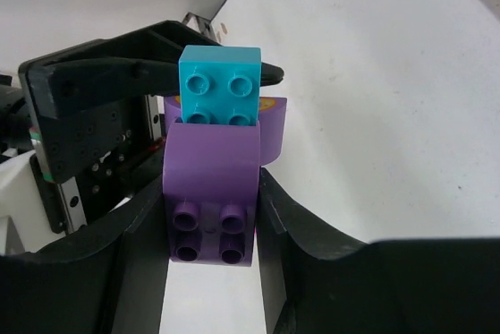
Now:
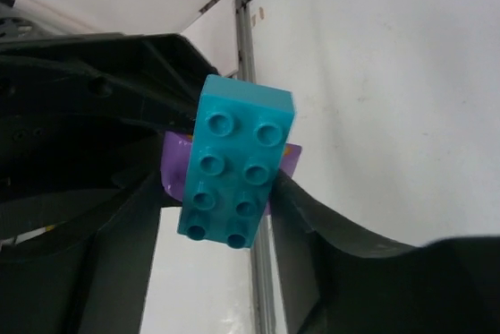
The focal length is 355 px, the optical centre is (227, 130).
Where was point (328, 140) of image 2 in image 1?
[313, 124]
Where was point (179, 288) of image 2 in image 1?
[213, 310]
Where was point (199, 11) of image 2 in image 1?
hidden
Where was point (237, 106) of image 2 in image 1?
moved
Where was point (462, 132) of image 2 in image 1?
[428, 79]
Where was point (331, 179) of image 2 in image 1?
[325, 160]
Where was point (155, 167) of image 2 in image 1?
moved
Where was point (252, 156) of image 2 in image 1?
moved
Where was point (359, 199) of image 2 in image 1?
[354, 171]
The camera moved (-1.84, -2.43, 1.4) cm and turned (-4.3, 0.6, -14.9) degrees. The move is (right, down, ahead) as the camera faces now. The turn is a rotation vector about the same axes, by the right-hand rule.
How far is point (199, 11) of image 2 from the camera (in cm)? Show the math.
Same point in image 1: hidden, so can't triangulate
Depth by eye ≈ 76.3 cm
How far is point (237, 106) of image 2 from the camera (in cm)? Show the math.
Same point in image 1: it moved, so can't triangulate
Depth by eye ≈ 11.3 cm
